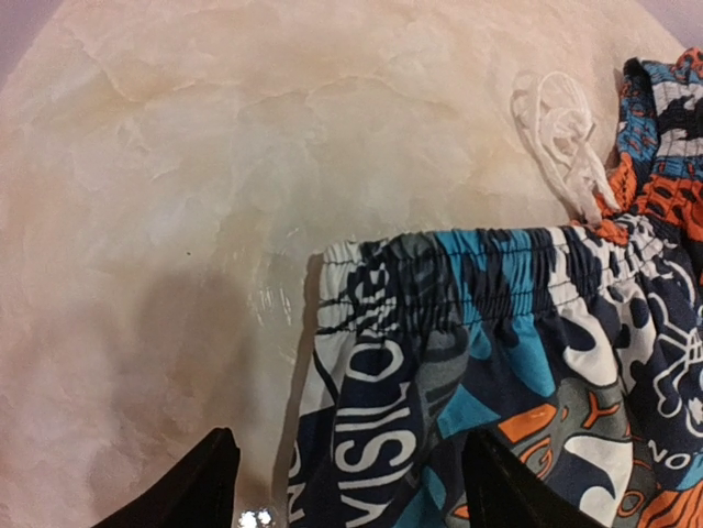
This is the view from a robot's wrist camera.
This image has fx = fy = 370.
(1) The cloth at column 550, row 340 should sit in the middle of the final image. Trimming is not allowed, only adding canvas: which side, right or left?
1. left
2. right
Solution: 2
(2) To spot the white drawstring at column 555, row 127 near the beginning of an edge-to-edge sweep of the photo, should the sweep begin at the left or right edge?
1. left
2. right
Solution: 2
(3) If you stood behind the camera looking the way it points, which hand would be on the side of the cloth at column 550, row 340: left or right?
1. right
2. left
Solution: 1
